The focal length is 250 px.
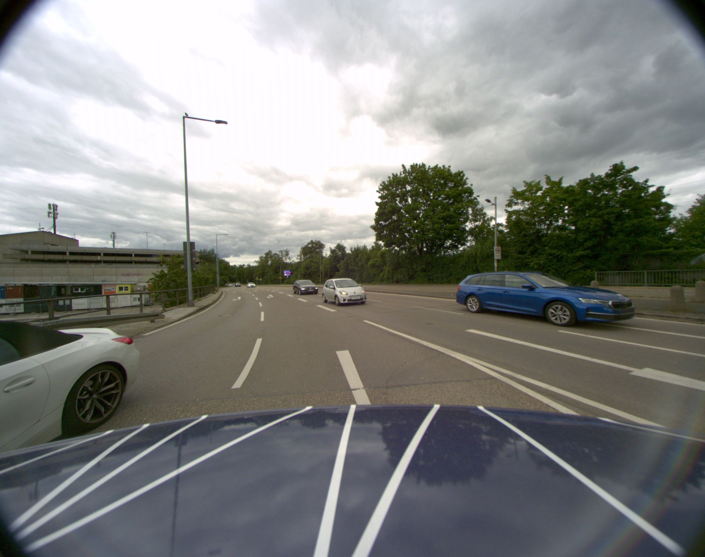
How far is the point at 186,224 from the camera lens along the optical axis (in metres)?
14.3

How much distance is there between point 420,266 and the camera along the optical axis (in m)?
32.9

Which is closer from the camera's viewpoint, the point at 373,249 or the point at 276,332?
the point at 276,332

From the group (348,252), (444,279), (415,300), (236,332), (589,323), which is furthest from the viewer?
(348,252)

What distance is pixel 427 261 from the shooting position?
31602 millimetres

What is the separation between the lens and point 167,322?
34.2 ft

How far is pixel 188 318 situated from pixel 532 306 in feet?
45.4

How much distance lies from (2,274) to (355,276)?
10057 cm

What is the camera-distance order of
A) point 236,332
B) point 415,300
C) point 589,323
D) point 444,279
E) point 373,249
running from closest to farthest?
point 589,323 → point 236,332 → point 415,300 → point 444,279 → point 373,249

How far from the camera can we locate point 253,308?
15.2m

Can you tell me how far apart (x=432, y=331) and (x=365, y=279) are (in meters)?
38.9

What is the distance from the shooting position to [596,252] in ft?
61.6

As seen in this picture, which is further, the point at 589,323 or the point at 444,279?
the point at 444,279

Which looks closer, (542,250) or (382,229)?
(542,250)

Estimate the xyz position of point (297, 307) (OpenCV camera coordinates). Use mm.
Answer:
(-3284, 1512, 14523)

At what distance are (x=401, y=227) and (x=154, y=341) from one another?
2861cm

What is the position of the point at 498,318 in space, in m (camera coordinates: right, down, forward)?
(4.94, 1.27, 8.46)

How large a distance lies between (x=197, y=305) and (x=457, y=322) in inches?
644

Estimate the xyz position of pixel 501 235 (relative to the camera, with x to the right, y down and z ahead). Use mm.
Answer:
(14981, -4625, 25150)

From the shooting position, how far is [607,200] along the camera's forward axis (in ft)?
54.4

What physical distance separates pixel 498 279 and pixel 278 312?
9627mm

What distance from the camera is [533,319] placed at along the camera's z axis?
272 inches

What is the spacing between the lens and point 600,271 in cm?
1856
